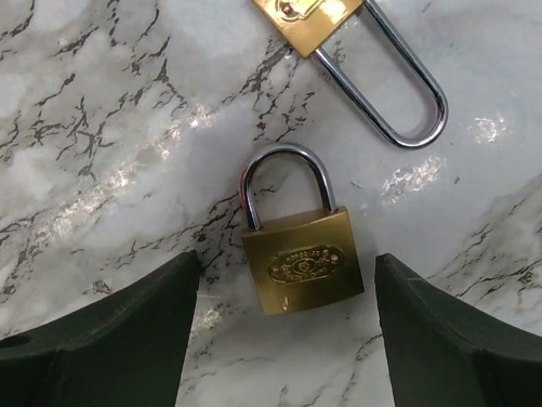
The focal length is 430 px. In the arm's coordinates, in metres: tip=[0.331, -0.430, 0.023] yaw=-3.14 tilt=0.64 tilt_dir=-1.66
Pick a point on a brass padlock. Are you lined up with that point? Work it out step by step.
Brass padlock: pixel (300, 254)
Where the gripper would land if lowered vertically: (286, 262)
Gap right in the picture ≈ 0.005 m
Gap up in the picture ≈ 0.005 m
Picture right, in the arm's axes = (cos(yaw), sin(yaw)) = (cos(-3.14), sin(-3.14)) = (-1.000, -0.002)
Picture up, in the arm's axes = (-sin(yaw), cos(yaw)) = (0.002, -1.000)
Move = gap right * picture right + gap up * picture up = 0.005 * (-1.000, -0.002) + 0.005 * (0.002, -1.000) = (-0.005, -0.005) m
New position = tip + move = (0.331, -0.430) + (-0.005, -0.005) = (0.326, -0.435) m
Length of the move = sqrt((-0.005)^2 + (-0.005)^2) = 0.007 m
Lined up (within 0.02 m)? 0.007 < 0.02, so yes
